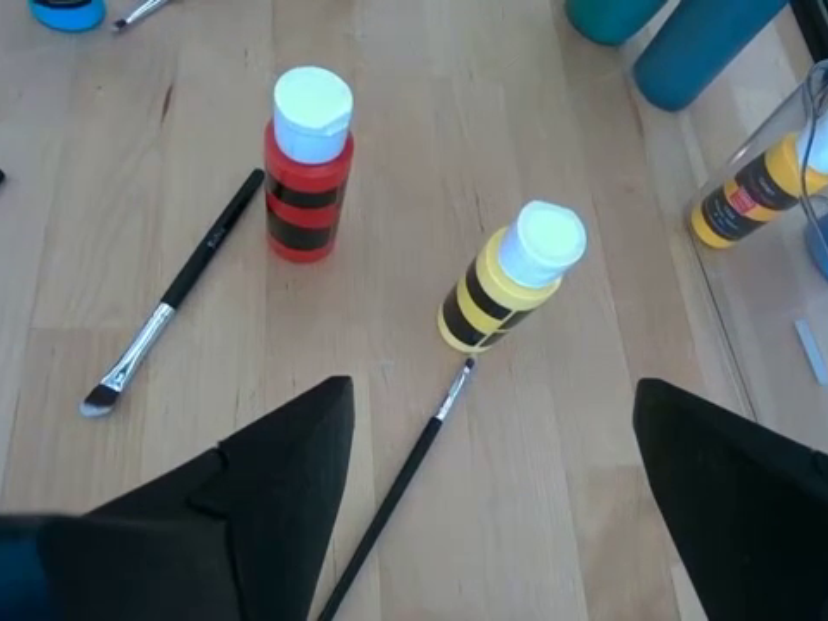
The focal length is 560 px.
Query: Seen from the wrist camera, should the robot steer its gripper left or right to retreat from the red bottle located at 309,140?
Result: right
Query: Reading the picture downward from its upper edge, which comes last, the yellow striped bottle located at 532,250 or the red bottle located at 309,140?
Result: the yellow striped bottle
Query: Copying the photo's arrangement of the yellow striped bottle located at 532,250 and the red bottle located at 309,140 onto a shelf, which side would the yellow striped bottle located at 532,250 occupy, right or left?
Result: right
